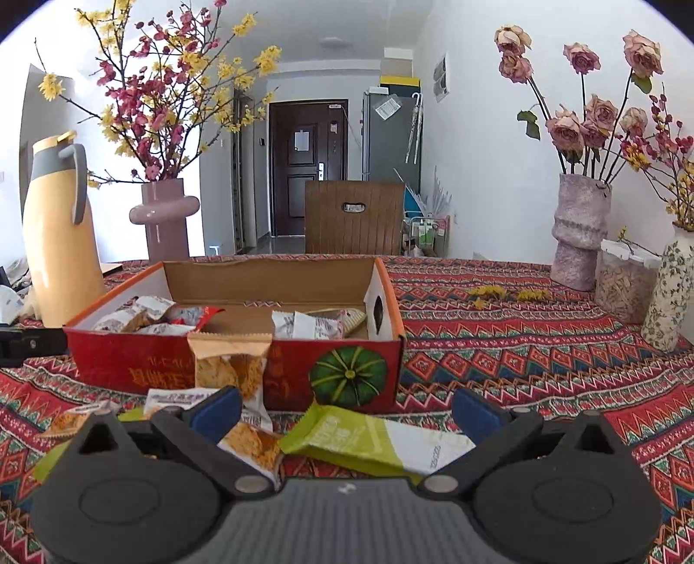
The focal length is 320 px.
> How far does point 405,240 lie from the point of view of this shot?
212.2 cm
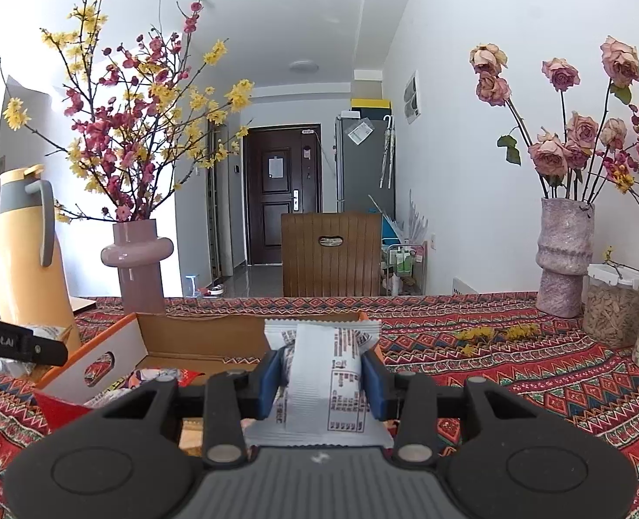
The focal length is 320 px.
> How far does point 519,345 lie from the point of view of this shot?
42.5 cm
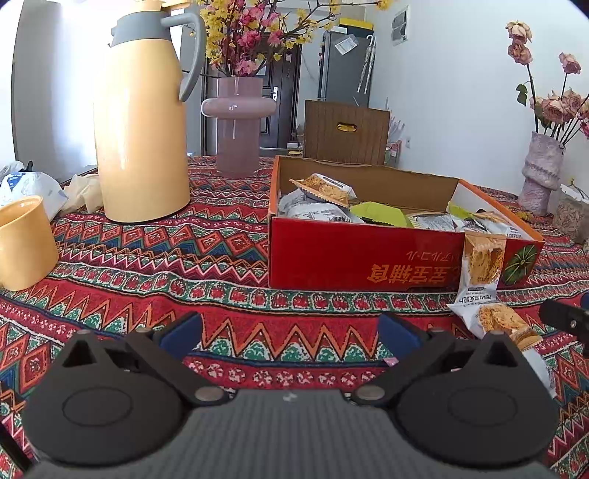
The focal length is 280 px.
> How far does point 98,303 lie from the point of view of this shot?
19.7 cm
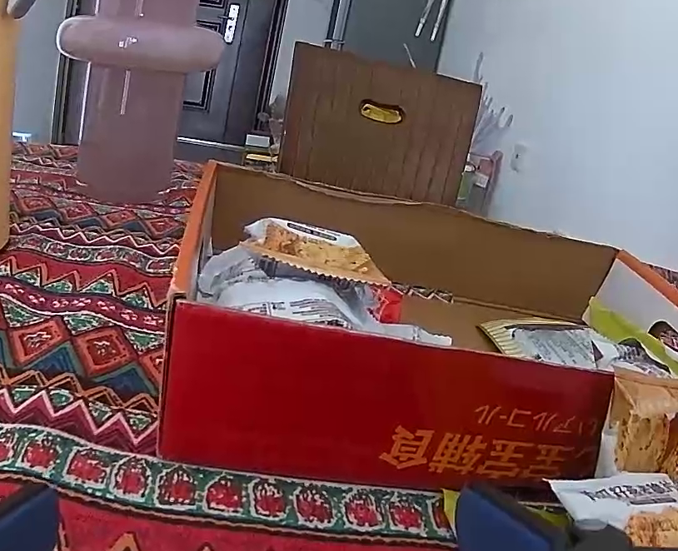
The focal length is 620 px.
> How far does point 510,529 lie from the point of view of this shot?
11.0 cm
